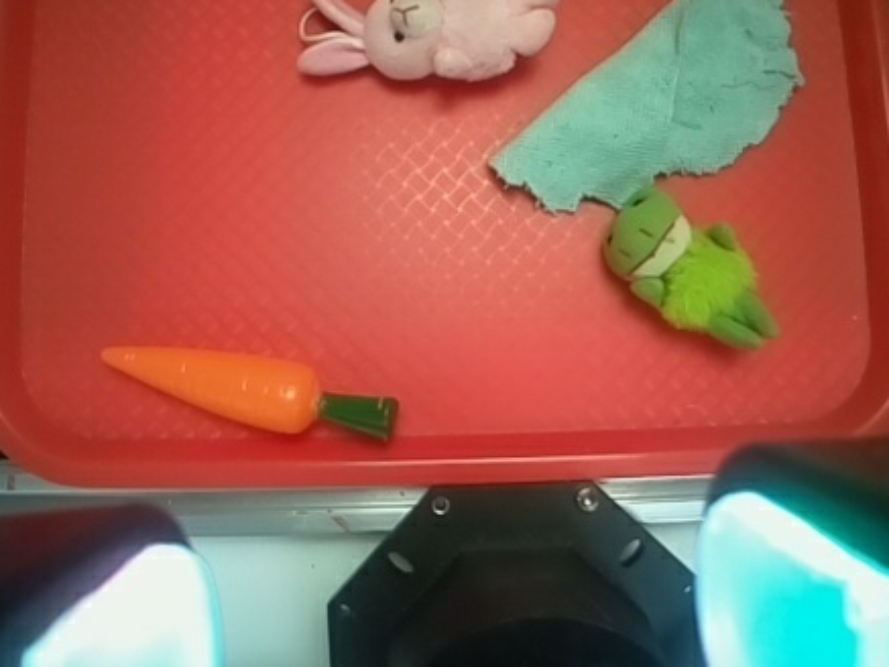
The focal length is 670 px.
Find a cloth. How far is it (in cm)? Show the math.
Position in the image: (682, 86)
Edge pixels: (621, 50), (724, 168)
Size in pixels = sqrt((724 - 621)^2 + (168 - 50)^2) = 157 px
Physical size: about 6.9 cm
Depth = focal length * physical size / size in pixels = 670 * 6.9 / 157 = 29.4 cm
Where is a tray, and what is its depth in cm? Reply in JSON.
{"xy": [31, 177], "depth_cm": 29.1}
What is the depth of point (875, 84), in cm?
29.1
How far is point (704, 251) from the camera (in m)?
0.269
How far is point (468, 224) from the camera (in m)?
0.293
